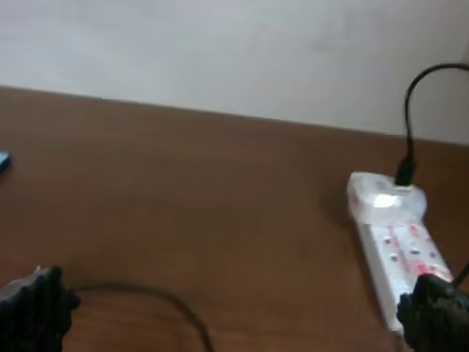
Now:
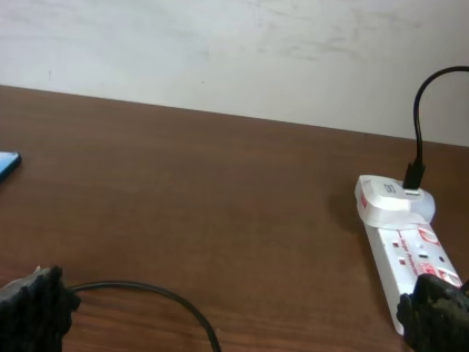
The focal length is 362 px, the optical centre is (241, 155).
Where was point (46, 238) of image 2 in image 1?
[36, 240]
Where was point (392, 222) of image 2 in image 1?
[384, 218]
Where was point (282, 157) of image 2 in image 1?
[275, 156]
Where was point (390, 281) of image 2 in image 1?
[382, 277]
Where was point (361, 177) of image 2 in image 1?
[353, 174]
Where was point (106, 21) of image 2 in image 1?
[96, 20]
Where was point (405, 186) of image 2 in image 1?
[396, 183]
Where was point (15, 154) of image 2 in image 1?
[4, 154]
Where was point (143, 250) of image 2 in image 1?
[135, 249]
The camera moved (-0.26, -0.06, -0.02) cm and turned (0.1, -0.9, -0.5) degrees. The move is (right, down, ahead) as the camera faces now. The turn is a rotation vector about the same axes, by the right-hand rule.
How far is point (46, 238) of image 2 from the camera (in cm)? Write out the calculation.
In image 1: (36, 240)
Lens distortion: small
Without the rotation = (36, 240) rotated by (-0.1, 0.9, 0.5) degrees = (43, 238)
Parallax in x = 43 - 46 = -3 px, too small to triangulate
Depth by eye ≈ 33.3 cm
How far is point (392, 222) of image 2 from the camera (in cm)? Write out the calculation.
In image 1: (384, 218)
Lens distortion: small
Without the rotation = (384, 218) rotated by (-0.1, 0.9, 0.5) degrees = (390, 220)
Parallax in x = 390 - 392 = -2 px, too small to triangulate
Depth by eye ≈ 34.9 cm
